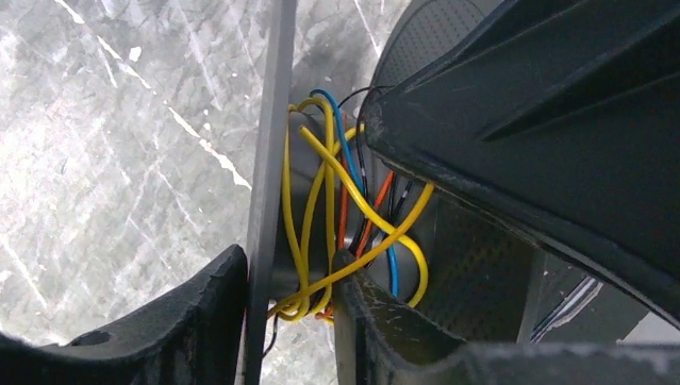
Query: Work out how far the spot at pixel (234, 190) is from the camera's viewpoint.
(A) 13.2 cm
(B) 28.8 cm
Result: (B)
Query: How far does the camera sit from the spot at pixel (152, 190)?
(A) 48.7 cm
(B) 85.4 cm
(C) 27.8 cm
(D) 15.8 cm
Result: (C)
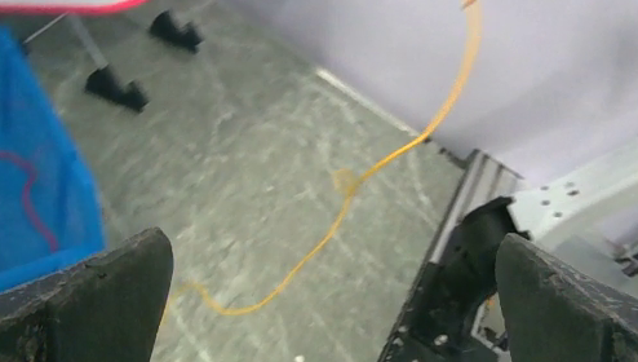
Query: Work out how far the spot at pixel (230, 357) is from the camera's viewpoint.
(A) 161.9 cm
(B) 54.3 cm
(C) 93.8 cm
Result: (B)
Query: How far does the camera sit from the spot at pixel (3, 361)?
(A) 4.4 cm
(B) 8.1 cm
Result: (B)
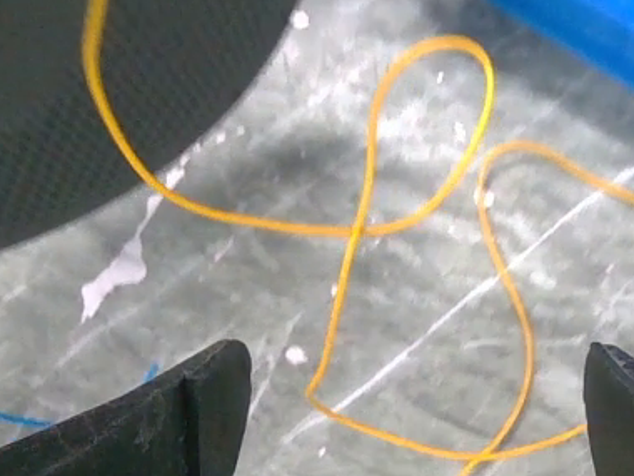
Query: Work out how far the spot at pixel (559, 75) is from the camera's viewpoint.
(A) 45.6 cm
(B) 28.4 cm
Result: (B)
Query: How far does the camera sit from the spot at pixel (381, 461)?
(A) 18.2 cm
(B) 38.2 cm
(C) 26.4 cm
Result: (C)
